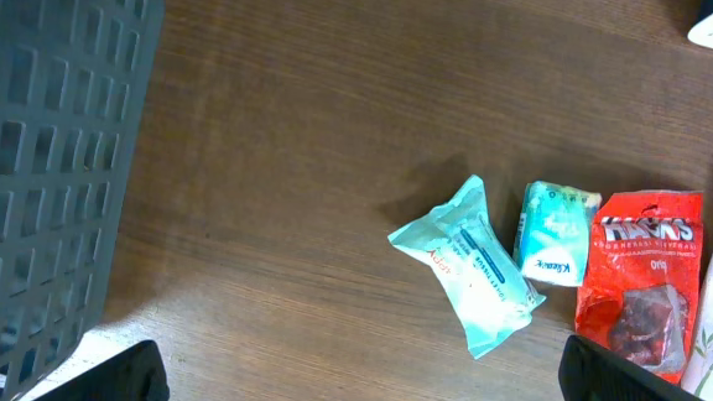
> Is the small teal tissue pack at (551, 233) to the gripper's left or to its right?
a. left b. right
b
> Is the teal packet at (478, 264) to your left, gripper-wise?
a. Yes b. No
b
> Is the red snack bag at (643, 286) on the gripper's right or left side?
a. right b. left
a
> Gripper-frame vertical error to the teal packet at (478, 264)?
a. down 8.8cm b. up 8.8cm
a
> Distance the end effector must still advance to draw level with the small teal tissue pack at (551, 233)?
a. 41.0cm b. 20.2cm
b
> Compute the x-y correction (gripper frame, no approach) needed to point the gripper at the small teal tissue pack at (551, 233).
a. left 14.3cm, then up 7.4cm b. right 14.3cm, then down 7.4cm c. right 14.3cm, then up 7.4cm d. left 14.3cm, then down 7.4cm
b
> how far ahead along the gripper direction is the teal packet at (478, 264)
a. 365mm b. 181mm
b
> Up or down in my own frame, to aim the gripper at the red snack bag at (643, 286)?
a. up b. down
b
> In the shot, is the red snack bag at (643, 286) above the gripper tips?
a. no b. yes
b
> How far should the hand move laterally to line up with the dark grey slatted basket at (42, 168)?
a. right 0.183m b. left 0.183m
b
